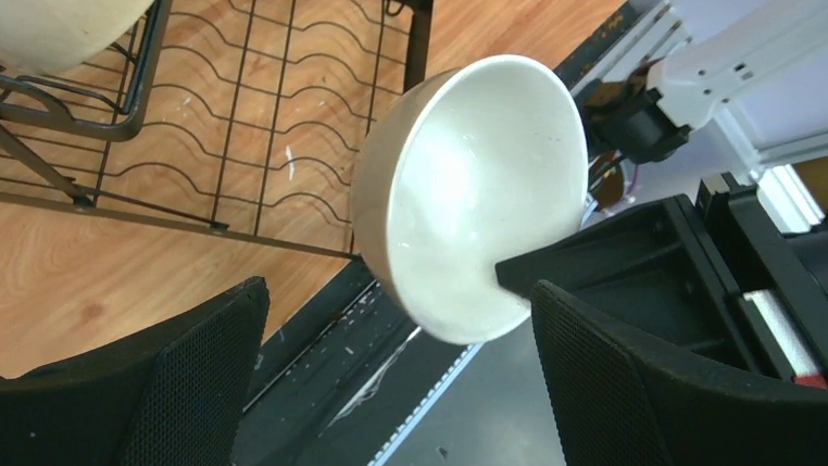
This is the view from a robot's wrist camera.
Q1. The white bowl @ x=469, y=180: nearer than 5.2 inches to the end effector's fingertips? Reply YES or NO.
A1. YES

